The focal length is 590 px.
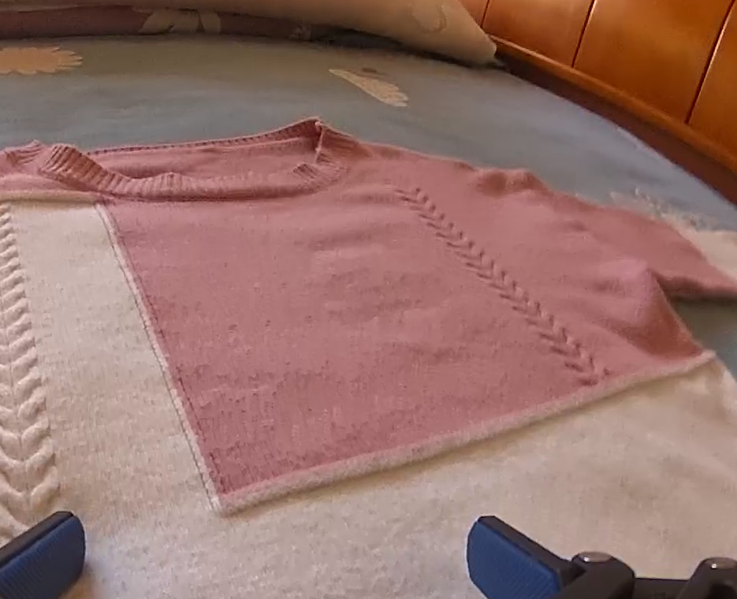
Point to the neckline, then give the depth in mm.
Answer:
(198, 176), 320 mm

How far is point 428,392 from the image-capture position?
21.0 centimetres

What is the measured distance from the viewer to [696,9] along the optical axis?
30.32 inches

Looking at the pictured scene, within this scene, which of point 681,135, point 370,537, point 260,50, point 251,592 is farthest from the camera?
point 681,135

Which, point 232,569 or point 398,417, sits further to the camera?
point 398,417

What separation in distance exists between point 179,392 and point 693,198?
2.295 feet

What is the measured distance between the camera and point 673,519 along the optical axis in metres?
0.19

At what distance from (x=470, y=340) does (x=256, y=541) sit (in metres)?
0.13

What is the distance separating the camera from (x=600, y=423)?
0.717ft

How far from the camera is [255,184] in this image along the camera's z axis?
12.58 inches

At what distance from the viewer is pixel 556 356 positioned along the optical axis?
0.25m

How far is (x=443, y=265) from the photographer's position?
29.4cm

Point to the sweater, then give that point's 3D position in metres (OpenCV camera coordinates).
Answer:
(204,339), at (-0.058, 0.014, 0.203)

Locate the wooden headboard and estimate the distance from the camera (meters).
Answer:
[678, 8], 0.794 meters

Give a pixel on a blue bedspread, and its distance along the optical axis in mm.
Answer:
[204, 79], 527 mm

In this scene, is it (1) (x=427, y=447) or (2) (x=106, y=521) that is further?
(1) (x=427, y=447)

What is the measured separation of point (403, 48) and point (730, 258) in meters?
0.66

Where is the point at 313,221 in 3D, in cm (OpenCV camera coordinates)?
(-2.8, -4.1, 30.3)

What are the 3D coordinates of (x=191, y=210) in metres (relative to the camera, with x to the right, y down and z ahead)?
(-0.087, -0.046, 0.283)

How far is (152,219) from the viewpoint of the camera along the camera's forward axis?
26.7 centimetres

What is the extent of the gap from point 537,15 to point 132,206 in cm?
101.2
